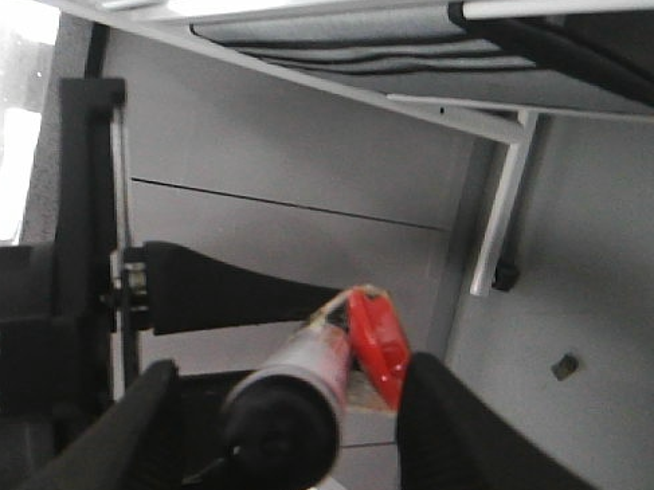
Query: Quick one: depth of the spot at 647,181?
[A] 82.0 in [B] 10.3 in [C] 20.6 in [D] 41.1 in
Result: D
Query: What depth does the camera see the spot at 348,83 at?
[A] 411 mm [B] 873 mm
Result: B
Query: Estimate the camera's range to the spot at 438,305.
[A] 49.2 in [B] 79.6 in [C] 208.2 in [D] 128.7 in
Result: A
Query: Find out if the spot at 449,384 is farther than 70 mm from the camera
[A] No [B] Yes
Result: B
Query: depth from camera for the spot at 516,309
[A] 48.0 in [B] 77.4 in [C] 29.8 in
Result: A
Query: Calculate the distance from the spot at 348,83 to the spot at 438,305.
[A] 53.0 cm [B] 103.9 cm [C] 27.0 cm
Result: A
